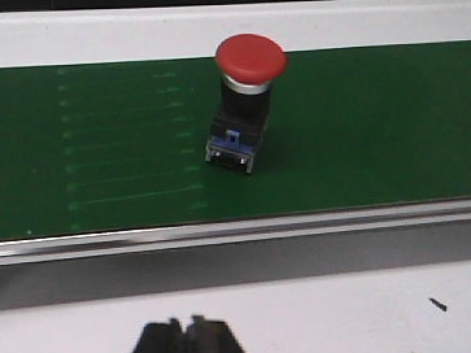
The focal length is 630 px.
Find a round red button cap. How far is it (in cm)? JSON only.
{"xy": [251, 59], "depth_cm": 33.7}
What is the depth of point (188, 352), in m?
0.114
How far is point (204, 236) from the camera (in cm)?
36.6
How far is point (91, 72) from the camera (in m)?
0.438
